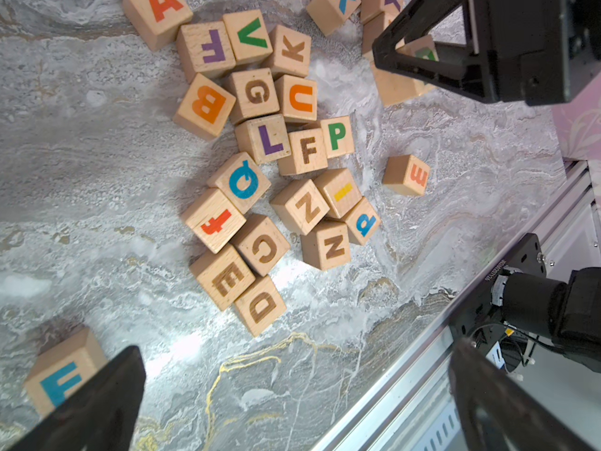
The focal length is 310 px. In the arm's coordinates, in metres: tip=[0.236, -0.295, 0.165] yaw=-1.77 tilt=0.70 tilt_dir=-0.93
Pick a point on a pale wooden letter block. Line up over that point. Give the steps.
Pale wooden letter block: pixel (210, 217)
Spot straight below the gripper: (205, 271)
Gap right in the image ≈ 0.004 m
Gap up in the image ≈ 0.032 m
Image right, in the arm's axes = (cos(yaw), sin(yaw)) = (cos(-1.77), sin(-1.77)) = (-0.198, -0.980)
Image up, in the arm's axes = (-sin(yaw), cos(yaw)) = (0.980, -0.198)
Move = gap right × image right + gap up × image up = 0.004 × (-0.198, -0.980) + 0.032 × (0.980, -0.198) = (0.031, -0.010) m
Goal = tip + move = (0.236, -0.295) + (0.031, -0.010) = (0.267, -0.305) m
Length of the move = √(0.031² + (-0.010)²) = 0.033 m
Lined up before moving (within 0.02 m)? 0.033 ≥ 0.02, so no
